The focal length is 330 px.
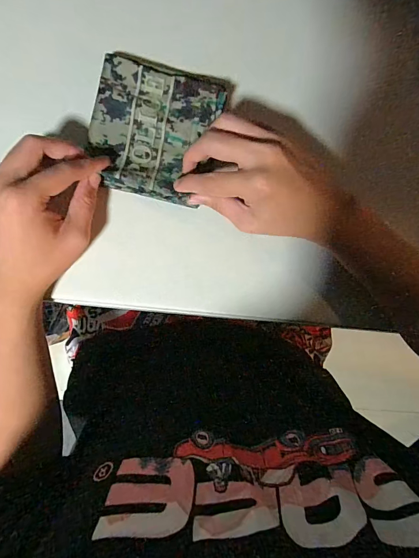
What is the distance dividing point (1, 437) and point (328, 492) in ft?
1.01

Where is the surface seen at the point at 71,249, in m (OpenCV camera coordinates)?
(-0.122, -0.026, 0.292)

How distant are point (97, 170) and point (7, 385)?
223 mm

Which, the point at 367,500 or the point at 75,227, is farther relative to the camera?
the point at 75,227

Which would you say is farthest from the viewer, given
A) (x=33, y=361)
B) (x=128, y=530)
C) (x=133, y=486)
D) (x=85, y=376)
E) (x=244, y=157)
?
(x=85, y=376)

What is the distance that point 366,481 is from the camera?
0.24 m

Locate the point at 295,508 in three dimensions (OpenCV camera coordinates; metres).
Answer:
(0.060, 0.160, 0.231)

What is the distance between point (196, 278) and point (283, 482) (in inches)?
7.85

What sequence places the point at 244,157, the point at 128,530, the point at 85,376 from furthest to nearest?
the point at 85,376
the point at 244,157
the point at 128,530

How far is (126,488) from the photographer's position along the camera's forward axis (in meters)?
0.24

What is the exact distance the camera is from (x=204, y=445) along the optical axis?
275mm

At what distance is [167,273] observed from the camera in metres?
0.35

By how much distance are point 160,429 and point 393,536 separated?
0.31m

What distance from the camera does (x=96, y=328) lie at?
1.646 ft

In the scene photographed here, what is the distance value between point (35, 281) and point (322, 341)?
0.45m

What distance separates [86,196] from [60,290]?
9.8 cm

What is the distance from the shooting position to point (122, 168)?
314 mm

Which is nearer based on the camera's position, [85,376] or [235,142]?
[235,142]

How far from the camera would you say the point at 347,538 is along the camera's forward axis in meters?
0.20

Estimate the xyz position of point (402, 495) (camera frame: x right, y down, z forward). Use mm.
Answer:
(131, 147, 225)

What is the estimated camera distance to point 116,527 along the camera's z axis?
0.21 m

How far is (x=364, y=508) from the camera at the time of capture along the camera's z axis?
224 millimetres

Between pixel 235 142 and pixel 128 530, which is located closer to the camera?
pixel 128 530
